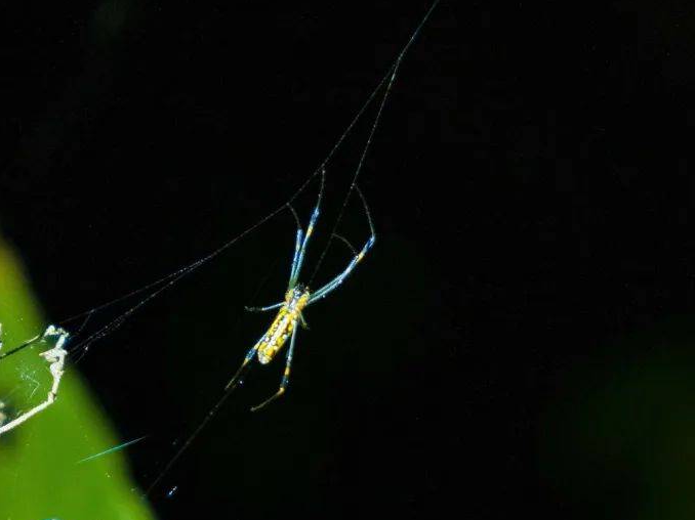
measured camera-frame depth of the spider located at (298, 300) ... 0.167 meters.
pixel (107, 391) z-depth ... 0.155 meters.
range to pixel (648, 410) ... 0.182 meters.
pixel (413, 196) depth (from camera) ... 0.167 meters.
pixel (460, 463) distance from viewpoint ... 0.178 meters.
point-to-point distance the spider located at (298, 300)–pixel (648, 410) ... 0.061 meters.
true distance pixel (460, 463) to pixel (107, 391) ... 0.059 meters.
